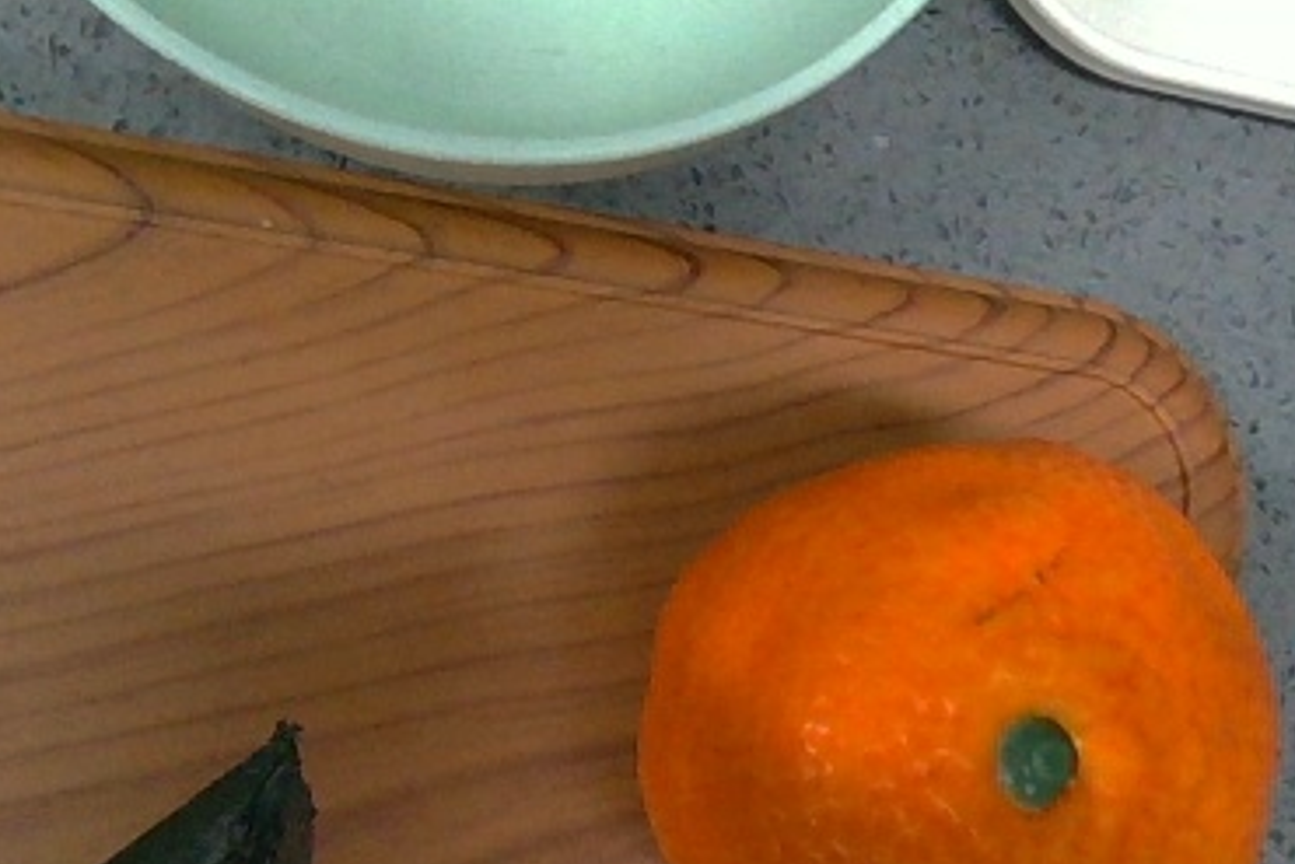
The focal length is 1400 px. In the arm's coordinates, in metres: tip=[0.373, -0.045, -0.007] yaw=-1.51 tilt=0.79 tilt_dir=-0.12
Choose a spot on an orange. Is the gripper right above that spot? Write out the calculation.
Orange: at (960, 750)
Going straight down, the gripper lands at: (787, 827)
Gap right in the image ≈ 0.017 m
Gap up in the image ≈ 0.008 m
Image right, in the arm's axes = (cos(yaw), sin(yaw)) = (cos(-1.51), sin(-1.51)) = (0.061, -0.998)
Image up, in the arm's axes = (-sin(yaw), cos(yaw)) = (0.998, 0.061)
Move = gap right * image right + gap up * image up = 0.017 * (0.061, -0.998) + 0.008 * (0.998, 0.061) = (0.009, -0.016) m
Goal = tip + move = (0.373, -0.045) + (0.009, -0.016) = (0.382, -0.061) m
Length of the move = sqrt(0.009^2 + (-0.016)^2) = 0.018 m
Lined up (within 0.02 m)? 0.018 < 0.02, so yes
